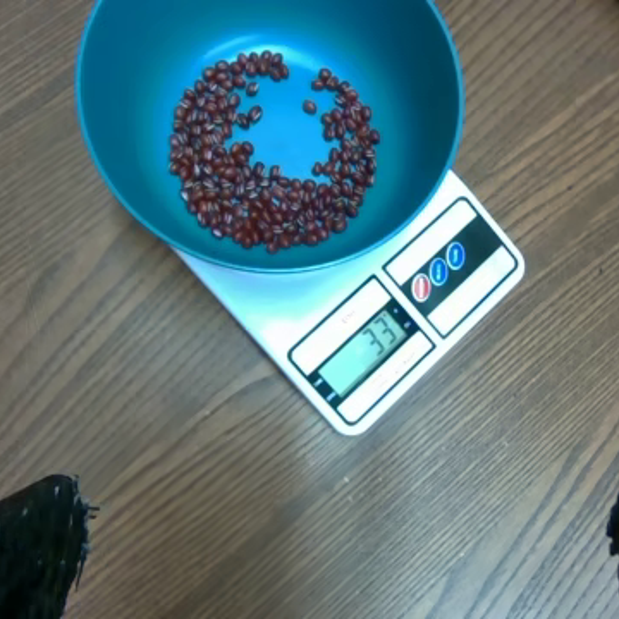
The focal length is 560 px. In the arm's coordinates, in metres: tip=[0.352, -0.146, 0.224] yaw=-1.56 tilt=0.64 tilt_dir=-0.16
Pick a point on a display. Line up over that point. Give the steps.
Display: at (370, 337)
Spot straight below the gripper: (305, 438)
Error right in the picture: about 0.034 m
Error up in the picture: about 0.057 m
Picture right, in the arm's axes = (cos(yaw), sin(yaw)) = (cos(-1.56), sin(-1.56)) = (0.011, -1.000)
Picture up, in the arm's axes = (-sin(yaw), cos(yaw)) = (1.000, 0.011)
Move = error right * picture right + error up * picture up = 0.034 * (0.011, -1.000) + 0.057 * (1.000, 0.011) = (0.057, -0.033) m
Goal = tip + move = (0.352, -0.146) + (0.057, -0.033) = (0.409, -0.179) m
Distance to move = sqrt(0.057^2 + (-0.033)^2) = 0.066 m
Lined up to begin with (within 0.02 m)? 0.066 >= 0.02, so no
